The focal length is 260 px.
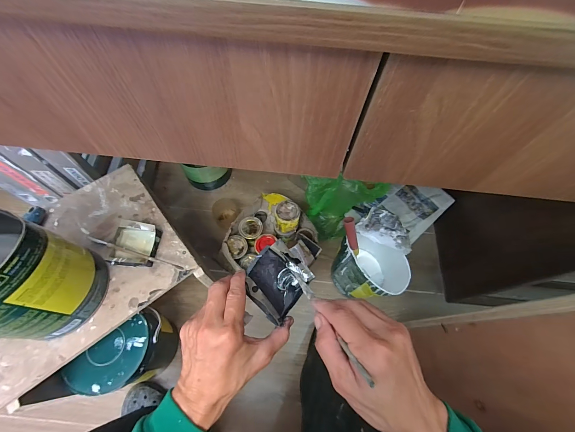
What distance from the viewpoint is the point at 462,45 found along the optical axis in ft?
0.488

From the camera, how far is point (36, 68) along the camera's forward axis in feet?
0.661

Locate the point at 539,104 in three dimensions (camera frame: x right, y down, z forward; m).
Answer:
(0.182, -0.081, 0.192)

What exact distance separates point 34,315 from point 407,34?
0.524 m

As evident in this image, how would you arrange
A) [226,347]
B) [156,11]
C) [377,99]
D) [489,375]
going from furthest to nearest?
[489,375] → [226,347] → [377,99] → [156,11]

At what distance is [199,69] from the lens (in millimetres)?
191

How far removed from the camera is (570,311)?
313 mm

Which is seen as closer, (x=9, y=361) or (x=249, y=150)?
(x=249, y=150)

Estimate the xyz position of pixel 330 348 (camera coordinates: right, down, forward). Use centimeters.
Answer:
(3.9, 12.2, 24.3)

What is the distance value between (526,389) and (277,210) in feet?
1.870

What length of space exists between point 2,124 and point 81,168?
34.8cm

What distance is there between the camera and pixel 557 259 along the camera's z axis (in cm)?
53.9

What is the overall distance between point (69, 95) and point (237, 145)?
14.2cm

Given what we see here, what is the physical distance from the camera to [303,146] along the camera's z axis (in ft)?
0.842

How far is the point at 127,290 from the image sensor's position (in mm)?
483

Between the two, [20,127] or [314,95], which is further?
[20,127]

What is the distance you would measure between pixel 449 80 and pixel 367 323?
20.3 cm

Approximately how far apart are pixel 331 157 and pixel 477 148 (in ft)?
0.425

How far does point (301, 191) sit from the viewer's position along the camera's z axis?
931 millimetres

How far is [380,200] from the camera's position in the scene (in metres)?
0.823

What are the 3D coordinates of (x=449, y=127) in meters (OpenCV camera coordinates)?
(0.133, -0.072, 0.217)

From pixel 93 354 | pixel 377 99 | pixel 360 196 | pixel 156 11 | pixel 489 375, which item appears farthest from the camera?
pixel 360 196
